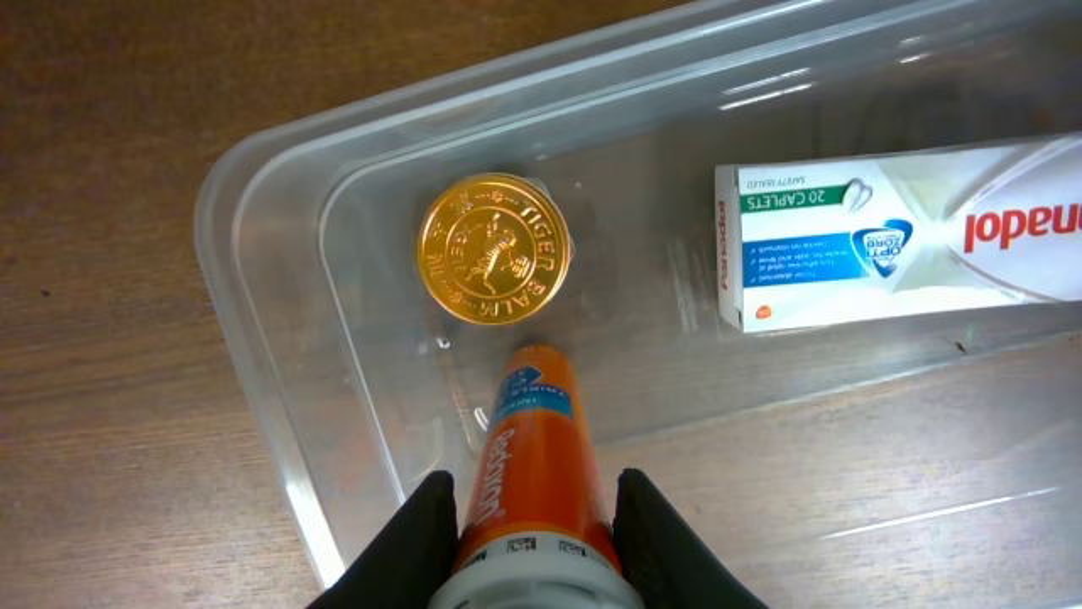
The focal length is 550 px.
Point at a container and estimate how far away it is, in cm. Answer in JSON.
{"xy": [719, 83], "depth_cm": 18.8}
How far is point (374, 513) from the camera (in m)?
0.22
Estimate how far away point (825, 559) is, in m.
0.22
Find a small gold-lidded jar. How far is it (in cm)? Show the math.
Pixel: (494, 244)
Edges: (425, 283), (561, 215)
Span in pixels = sqrt((561 - 425)**2 + (283 - 215)**2) = 152 px
Actual span ~ 4.0 cm
Distance from the camera = focal length * actual span / span in pixels = 550 * 4.0 / 152 = 14.5 cm
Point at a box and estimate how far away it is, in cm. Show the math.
Pixel: (869, 237)
Edges: (895, 156), (908, 313)
Span in pixels = sqrt((908 - 895)**2 + (313 - 156)**2) = 158 px
Actual span ~ 4.9 cm
Distance from the camera = focal length * actual span / span in pixels = 550 * 4.9 / 158 = 17.1 cm
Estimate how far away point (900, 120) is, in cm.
19.0
